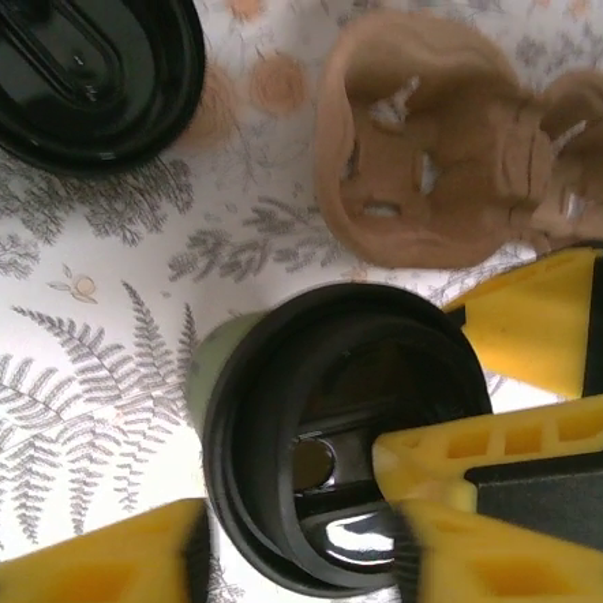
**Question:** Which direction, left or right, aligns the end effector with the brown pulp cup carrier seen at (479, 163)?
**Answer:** Right

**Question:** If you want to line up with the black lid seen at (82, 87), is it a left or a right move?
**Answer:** Left

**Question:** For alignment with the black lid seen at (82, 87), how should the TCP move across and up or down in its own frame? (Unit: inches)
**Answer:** Left: 3.3 inches / up: 2.6 inches

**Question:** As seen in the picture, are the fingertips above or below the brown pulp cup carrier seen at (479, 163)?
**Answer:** Below

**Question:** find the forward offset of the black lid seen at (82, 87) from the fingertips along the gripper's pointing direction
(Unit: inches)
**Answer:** 5.9 inches

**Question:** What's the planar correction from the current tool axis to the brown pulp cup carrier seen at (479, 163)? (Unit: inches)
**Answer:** Right: 3.4 inches / up: 1.3 inches

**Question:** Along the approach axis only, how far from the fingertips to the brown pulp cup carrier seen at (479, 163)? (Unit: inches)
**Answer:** 7.6 inches

